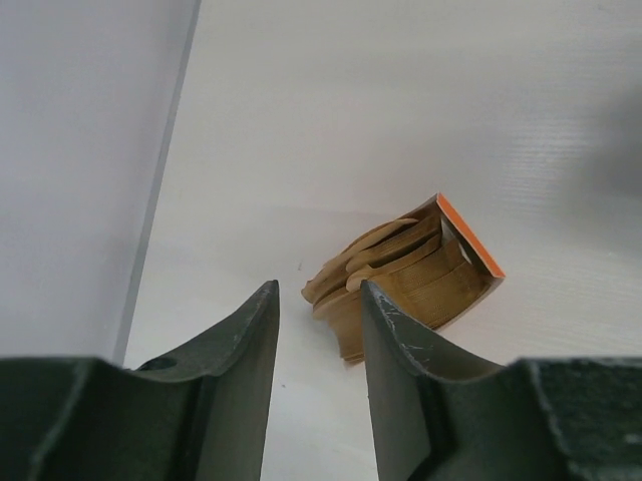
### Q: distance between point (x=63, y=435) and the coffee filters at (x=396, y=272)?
7.7 in

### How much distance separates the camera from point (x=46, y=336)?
13.0 in

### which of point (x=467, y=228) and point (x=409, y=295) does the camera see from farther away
point (x=409, y=295)

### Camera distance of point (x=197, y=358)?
3.1 in

